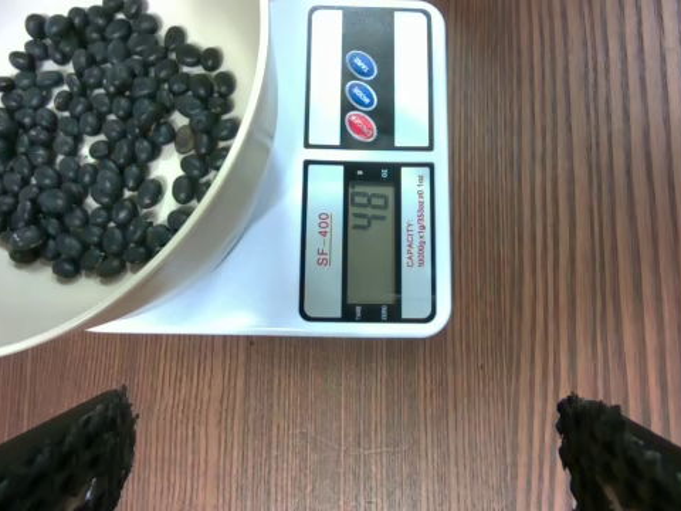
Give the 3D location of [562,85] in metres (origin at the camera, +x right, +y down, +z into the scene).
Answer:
(0.105, -0.080, 0.212)

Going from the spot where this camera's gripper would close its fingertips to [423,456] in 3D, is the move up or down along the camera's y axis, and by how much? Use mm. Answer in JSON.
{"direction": "down", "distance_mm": 52}

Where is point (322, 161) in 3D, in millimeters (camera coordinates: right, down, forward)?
(-7, -40, 198)

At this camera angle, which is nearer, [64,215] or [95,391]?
[64,215]

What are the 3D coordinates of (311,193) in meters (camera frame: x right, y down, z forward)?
(-0.012, -0.026, 0.196)

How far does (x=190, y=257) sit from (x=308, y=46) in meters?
0.126

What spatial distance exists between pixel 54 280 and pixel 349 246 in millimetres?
115

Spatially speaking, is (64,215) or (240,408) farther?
(240,408)

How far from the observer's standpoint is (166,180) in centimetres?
18.3

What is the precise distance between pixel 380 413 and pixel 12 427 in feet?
0.568

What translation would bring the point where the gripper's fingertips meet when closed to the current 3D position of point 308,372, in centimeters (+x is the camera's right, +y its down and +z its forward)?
(-1.7, 1.8, 11.1)

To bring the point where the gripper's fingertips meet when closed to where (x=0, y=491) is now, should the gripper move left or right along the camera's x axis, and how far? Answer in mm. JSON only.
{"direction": "left", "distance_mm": 48}

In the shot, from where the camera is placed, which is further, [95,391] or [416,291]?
[95,391]

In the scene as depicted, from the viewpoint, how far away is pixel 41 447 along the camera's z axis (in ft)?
0.230

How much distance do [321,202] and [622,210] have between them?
0.441 ft

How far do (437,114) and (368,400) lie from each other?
12.9cm

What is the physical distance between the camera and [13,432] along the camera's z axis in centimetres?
21.9

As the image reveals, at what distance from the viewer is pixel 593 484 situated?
0.086 metres

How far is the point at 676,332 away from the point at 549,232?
68 millimetres

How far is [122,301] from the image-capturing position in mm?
116

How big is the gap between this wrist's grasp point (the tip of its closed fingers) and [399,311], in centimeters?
9.6

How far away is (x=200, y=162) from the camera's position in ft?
0.586

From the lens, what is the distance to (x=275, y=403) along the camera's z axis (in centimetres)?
20.6

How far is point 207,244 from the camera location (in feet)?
0.427

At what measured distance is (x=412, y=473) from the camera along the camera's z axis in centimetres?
19.5
